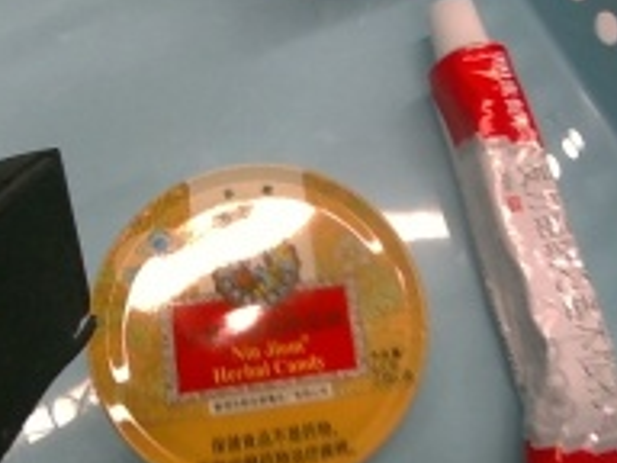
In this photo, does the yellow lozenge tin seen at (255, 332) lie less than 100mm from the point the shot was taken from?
no
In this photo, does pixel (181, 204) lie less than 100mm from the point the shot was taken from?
no
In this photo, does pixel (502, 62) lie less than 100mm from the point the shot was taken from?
no
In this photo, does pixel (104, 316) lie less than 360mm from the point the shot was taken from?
yes
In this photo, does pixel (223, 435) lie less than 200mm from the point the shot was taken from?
yes
